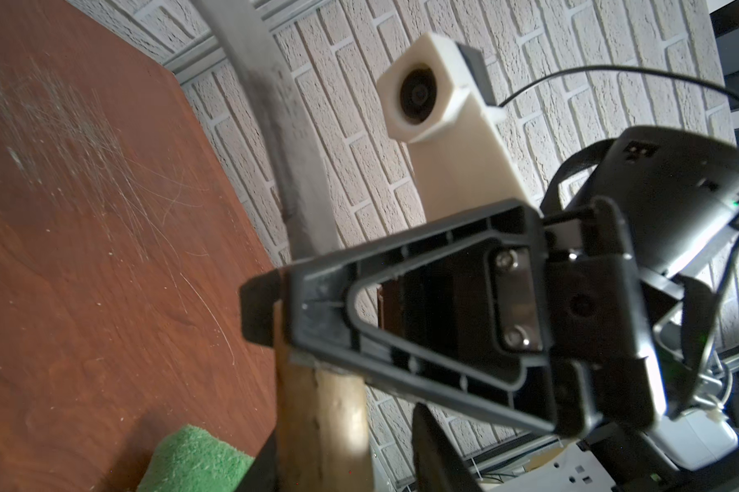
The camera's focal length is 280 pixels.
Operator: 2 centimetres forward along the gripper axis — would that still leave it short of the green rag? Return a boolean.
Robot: True
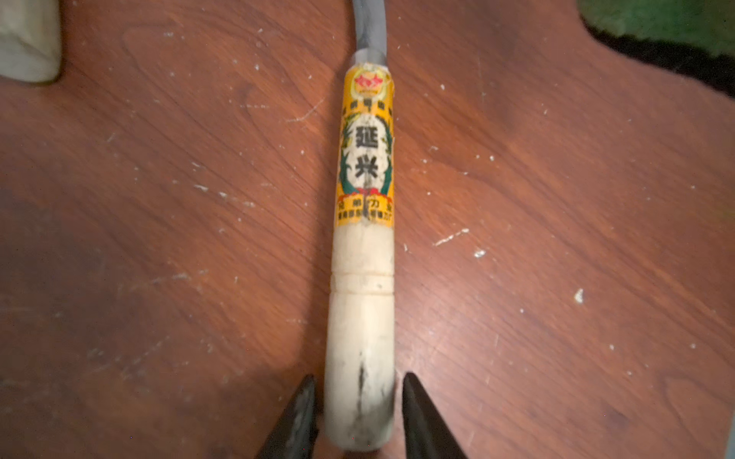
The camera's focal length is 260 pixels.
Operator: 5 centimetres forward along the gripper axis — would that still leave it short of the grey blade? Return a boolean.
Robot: True
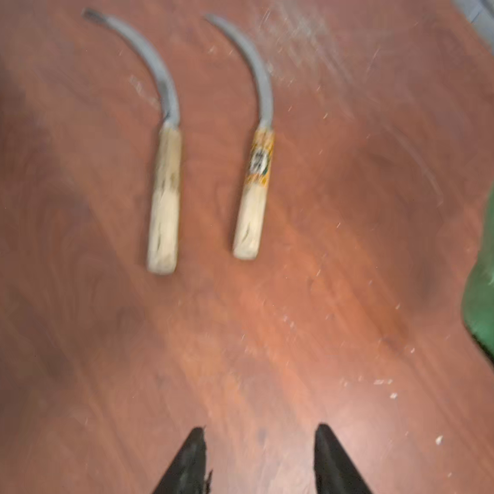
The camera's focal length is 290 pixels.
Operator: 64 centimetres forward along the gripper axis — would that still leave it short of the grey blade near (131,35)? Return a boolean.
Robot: False
